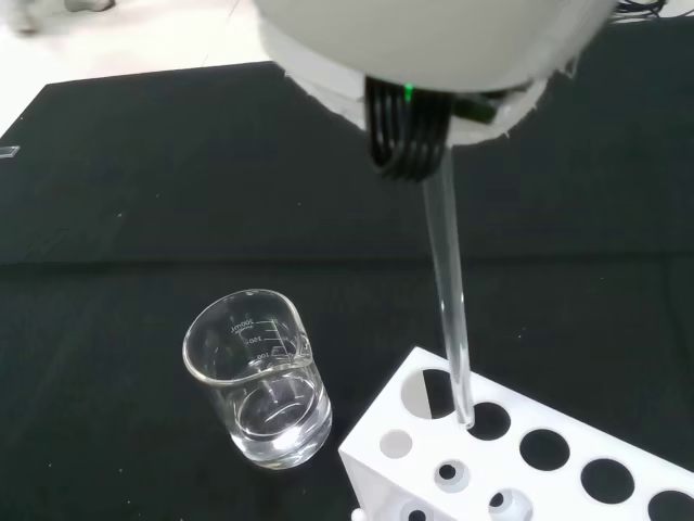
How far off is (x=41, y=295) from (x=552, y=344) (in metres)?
0.423

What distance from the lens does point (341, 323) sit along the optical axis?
0.493 meters

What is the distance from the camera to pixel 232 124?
0.719 m

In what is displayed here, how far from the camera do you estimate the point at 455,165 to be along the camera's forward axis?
59.9 centimetres

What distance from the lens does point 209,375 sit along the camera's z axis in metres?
0.391

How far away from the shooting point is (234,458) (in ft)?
1.408

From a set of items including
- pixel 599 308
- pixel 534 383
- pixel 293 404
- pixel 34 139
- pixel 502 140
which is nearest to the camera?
pixel 293 404

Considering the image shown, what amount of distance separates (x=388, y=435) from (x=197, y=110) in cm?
53.7

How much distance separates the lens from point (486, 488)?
29.5cm

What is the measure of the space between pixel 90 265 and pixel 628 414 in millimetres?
451

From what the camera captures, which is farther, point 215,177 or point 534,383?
point 215,177

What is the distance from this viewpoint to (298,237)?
56.9cm

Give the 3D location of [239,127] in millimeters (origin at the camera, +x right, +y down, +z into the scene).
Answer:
(-119, -144, 712)

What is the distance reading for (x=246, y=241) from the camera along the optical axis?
1.897 feet

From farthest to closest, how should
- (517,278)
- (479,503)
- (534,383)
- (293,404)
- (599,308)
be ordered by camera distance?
(517,278) → (599,308) → (534,383) → (293,404) → (479,503)

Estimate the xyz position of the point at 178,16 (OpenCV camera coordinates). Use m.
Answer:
(-0.607, -0.867, 2.361)

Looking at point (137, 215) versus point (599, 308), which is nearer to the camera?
point (599, 308)

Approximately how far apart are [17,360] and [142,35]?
2.021 m

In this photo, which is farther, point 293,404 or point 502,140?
point 502,140

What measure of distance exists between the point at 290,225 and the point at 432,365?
27.0cm

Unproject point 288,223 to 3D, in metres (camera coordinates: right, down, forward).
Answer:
(-0.054, -0.034, 0.586)

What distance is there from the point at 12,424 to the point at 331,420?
23.8cm

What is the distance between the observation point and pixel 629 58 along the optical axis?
0.668 m
